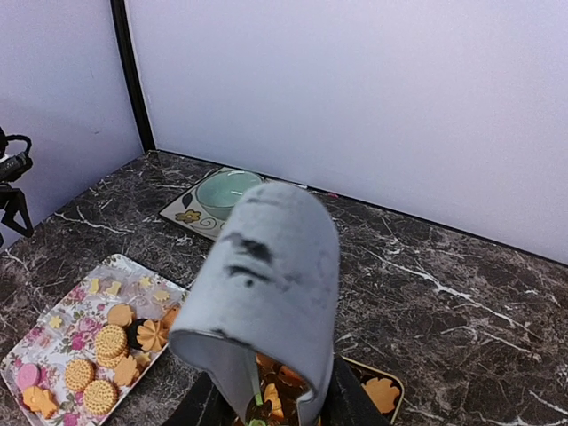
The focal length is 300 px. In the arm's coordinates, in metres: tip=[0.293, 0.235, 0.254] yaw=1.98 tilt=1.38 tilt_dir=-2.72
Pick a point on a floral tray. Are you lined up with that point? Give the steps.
Floral tray: pixel (48, 346)
Spot straight below the gripper: (276, 368)
Offset right in the picture ≈ -0.354 m
Offset up in the picture ≈ 0.107 m
Picture right, in the arm's axes = (cos(yaw), sin(yaw)) = (cos(1.98), sin(1.98)) = (-0.398, 0.917)
Picture up, in the arm's axes = (-sin(yaw), cos(yaw)) = (-0.917, -0.398)
Move = offset right × picture right + offset up × picture up = -0.354 × (-0.398, 0.917) + 0.107 × (-0.917, -0.398) = (0.043, -0.367) m
Goal = tip + move = (0.293, 0.235) + (0.043, -0.367) = (0.336, -0.132) m
Length of the move = √(0.043² + (-0.367)²) = 0.370 m
Lined up (within 0.02 m)? 0.370 ≥ 0.02, so no
